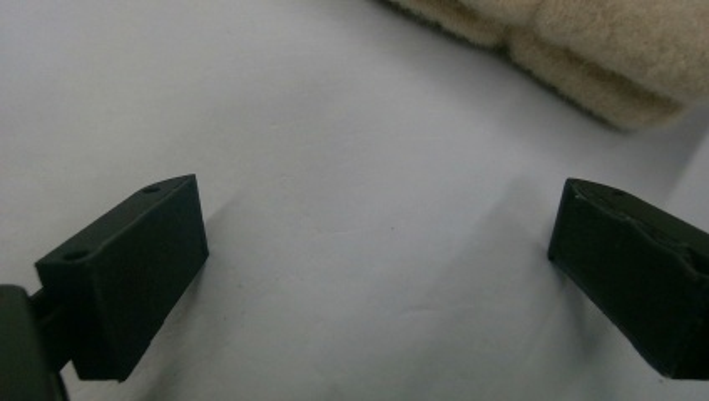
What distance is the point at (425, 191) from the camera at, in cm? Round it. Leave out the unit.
11
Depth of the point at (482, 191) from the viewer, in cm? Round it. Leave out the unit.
11
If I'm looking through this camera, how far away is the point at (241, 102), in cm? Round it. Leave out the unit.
12
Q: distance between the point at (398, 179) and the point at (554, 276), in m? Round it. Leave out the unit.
0.05
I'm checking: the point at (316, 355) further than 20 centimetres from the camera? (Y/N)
N.
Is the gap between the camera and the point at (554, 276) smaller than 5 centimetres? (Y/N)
N.
